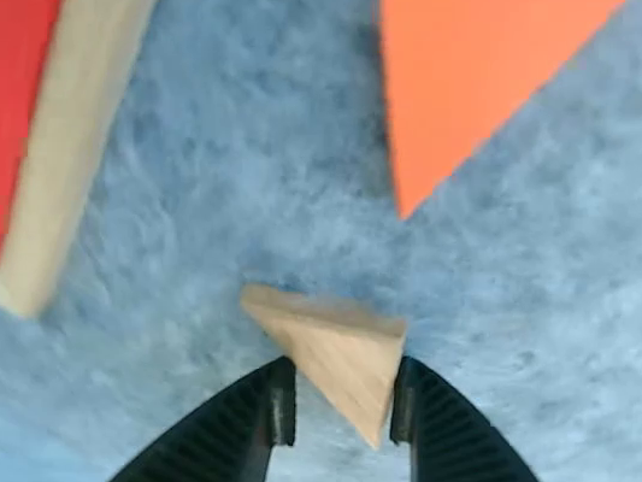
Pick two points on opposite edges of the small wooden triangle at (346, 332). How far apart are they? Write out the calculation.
Physical span ≈ 2.1 cm
Edge pixels: (303, 373), (371, 310)
Apparent span = √((371 - 303)² + (373 - 310)²) = 93 px
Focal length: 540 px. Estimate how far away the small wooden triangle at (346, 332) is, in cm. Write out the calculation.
Depth = focal length × physical span / apparent span = 540 × 2.1 / 93 = 12.2 cm
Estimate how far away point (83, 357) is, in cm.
13.6
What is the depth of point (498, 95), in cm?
7.8
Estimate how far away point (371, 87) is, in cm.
8.9
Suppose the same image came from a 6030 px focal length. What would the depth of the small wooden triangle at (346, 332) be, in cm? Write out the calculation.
Depth = focal length × physical span / apparent span = 6030 × 2.1 / 93 = 136.2 cm
